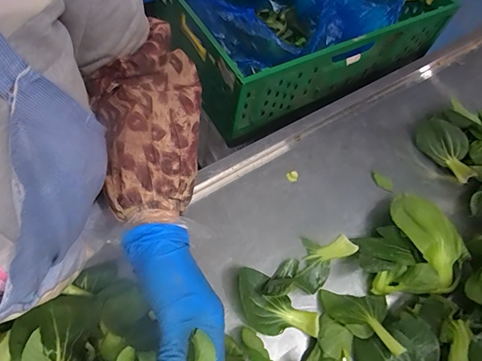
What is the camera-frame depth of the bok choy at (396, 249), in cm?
42.8
